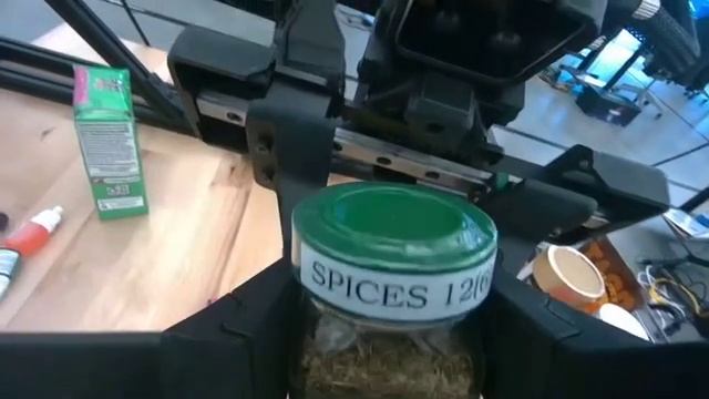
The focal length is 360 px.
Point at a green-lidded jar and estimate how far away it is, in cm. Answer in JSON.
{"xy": [394, 248], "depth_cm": 6.3}
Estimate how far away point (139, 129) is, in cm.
44.0
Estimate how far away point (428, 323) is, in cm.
6.5
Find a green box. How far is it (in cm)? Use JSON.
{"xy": [104, 120], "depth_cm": 27.2}
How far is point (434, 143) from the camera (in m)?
0.130
